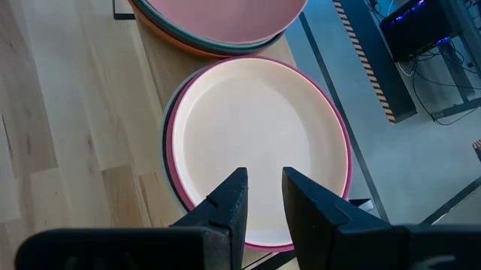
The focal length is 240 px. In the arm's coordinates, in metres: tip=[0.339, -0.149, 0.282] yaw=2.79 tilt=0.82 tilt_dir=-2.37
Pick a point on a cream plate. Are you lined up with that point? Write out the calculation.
Cream plate: pixel (255, 128)
Spot straight below the gripper: (170, 211)
Error right in the picture ≈ 0.056 m
Error up in the picture ≈ 0.078 m
Picture right, in the arm's axes = (cos(yaw), sin(yaw)) = (cos(2.79), sin(2.79)) = (-0.939, 0.344)
Picture up, in the arm's axes = (-sin(yaw), cos(yaw)) = (-0.344, -0.939)
Move = error right * picture right + error up * picture up = 0.056 * (-0.939, 0.344) + 0.078 * (-0.344, -0.939) = (-0.079, -0.054) m
New position = tip + move = (0.339, -0.149) + (-0.079, -0.054) = (0.260, -0.203) m
Distance to move = sqrt((-0.079)^2 + (-0.054)^2) = 0.096 m
Lined up (within 0.02 m)? 0.096 >= 0.02, so no
